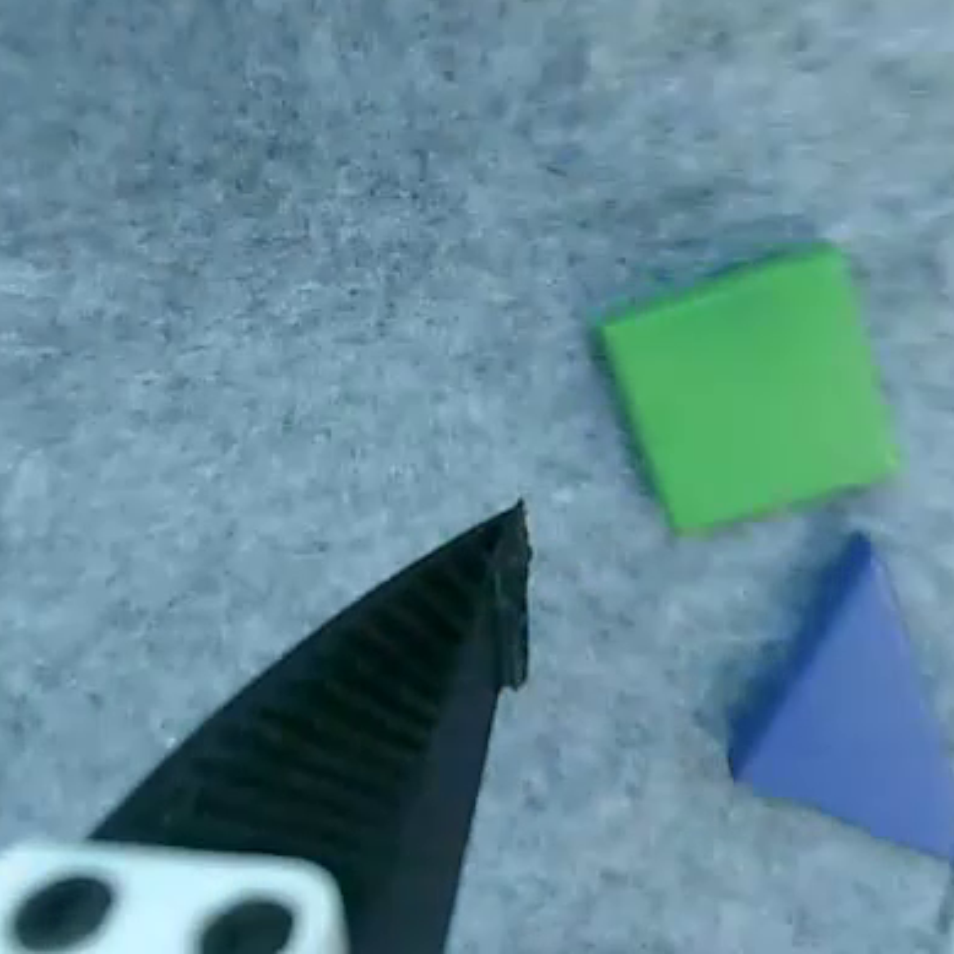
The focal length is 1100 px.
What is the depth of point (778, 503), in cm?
16.1
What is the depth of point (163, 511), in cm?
17.5
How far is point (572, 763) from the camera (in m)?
0.189
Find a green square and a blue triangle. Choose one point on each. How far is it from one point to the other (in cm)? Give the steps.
Green square: pixel (746, 388), depth ≈ 15.5 cm
Blue triangle: pixel (847, 709), depth ≈ 17.3 cm
Offset in the image plane ≈ 5.4 cm
Depth offset = 17.3 - 15.5 = 1.8 cm
Straight-line distance = sqrt(offset in the image plane^2 + depth offset^2) = sqrt(5.4^2 + 1.8^2) = 5.7 cm
